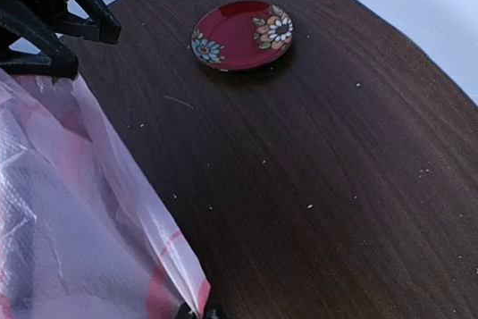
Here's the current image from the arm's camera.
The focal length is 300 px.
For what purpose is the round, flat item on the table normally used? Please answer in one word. Serving
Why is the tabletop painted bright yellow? The tabletop is not bright yellow; it is dark brown with a wood-grain appearance.
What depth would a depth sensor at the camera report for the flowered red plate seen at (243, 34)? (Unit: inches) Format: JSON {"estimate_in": 17.4}
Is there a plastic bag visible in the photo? Yes, there is.
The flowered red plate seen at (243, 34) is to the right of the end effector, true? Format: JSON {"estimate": true}
